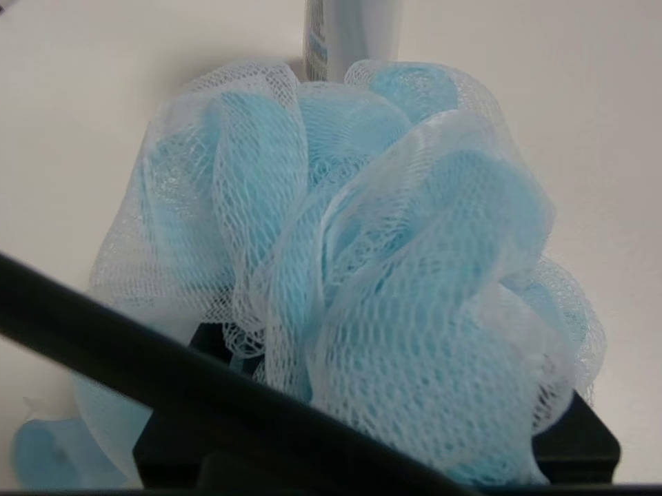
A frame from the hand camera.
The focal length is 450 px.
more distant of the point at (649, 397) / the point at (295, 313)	The point at (649, 397)
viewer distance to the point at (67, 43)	24 centimeters
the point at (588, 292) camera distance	19 centimeters
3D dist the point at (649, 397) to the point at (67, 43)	32 centimeters
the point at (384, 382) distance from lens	8 centimeters
